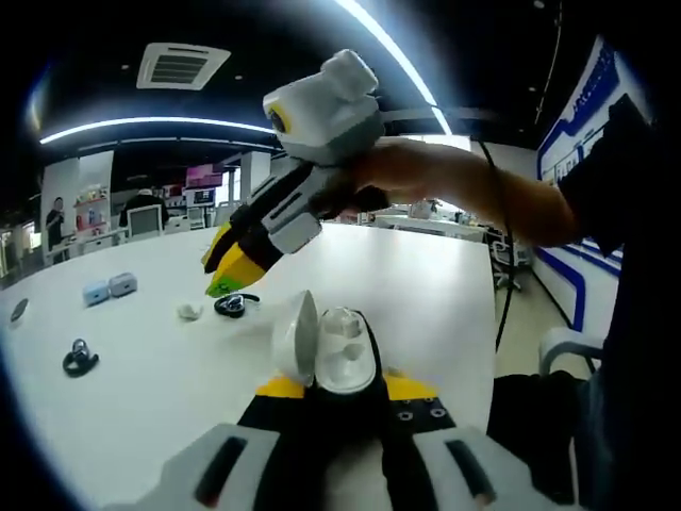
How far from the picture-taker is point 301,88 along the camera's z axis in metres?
0.10

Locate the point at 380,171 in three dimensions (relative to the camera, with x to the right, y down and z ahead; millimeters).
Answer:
(26, -72, 156)

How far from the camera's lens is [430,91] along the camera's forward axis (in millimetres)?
2203

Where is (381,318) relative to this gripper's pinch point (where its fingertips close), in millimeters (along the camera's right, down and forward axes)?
(35, -5, 77)

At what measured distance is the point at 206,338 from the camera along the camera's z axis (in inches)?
5.92

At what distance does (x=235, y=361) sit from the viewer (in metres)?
0.13

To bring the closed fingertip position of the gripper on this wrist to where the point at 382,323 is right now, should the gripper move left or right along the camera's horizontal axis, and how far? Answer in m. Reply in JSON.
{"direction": "right", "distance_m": 0.035}

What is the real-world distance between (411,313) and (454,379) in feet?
0.32

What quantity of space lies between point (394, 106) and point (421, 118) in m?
0.60

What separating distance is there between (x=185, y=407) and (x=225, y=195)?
22.891ft

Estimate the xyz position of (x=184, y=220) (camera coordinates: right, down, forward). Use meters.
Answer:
(-2.309, -0.683, 2.566)

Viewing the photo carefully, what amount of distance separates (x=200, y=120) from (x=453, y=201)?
455.7 centimetres

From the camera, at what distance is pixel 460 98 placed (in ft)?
7.77

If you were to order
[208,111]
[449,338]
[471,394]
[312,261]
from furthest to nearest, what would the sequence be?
[208,111] → [312,261] → [449,338] → [471,394]

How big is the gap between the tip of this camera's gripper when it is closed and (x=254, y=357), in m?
0.06

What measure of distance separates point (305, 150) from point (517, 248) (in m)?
3.15

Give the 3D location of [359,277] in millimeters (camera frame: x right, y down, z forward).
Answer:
(18, 12, 312)

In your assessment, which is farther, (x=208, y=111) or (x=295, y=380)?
(x=208, y=111)

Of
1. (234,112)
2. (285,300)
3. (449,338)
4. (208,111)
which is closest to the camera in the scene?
(449,338)

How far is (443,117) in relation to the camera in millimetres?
2897

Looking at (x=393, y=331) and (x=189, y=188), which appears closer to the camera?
(x=393, y=331)

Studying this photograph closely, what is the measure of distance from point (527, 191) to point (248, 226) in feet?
0.91

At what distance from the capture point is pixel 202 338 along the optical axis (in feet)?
0.49

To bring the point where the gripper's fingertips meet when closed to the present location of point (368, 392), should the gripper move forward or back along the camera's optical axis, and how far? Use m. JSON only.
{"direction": "back", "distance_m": 0.047}

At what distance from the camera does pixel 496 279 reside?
8.285 ft

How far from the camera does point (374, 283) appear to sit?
11.47 inches
